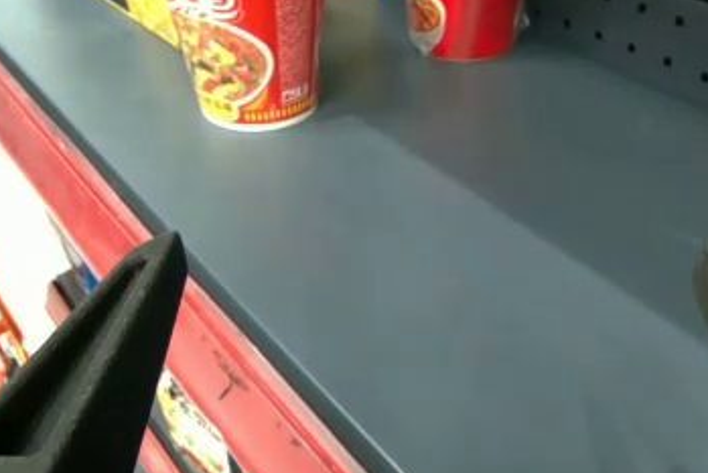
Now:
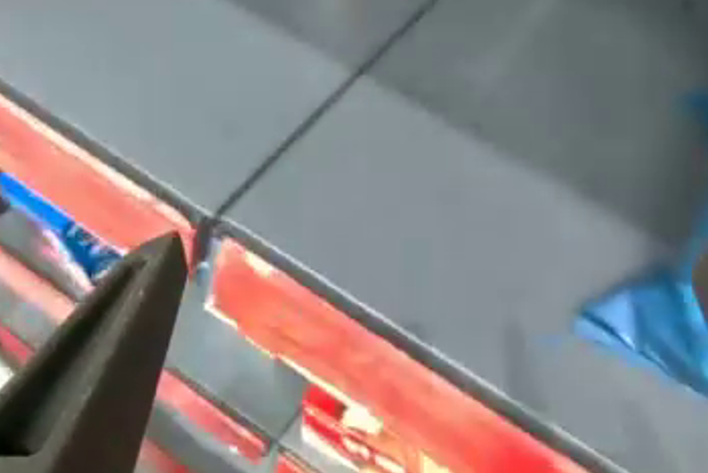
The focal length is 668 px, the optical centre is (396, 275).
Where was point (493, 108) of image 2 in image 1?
out of view
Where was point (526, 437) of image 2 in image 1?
out of view
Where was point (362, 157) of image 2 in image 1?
out of view
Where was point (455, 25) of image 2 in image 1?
out of view
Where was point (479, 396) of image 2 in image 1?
out of view
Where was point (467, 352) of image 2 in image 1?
out of view
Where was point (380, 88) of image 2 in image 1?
out of view
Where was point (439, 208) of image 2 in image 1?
out of view
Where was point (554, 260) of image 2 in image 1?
out of view
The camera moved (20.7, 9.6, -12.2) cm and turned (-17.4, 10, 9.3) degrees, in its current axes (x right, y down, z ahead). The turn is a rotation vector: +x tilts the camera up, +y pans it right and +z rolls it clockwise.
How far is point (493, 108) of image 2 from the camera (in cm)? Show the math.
Same point in image 1: out of view, so can't triangulate
Depth: about 36.9 cm
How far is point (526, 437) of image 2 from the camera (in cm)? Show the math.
Same point in image 1: out of view, so can't triangulate
Depth: about 29.2 cm
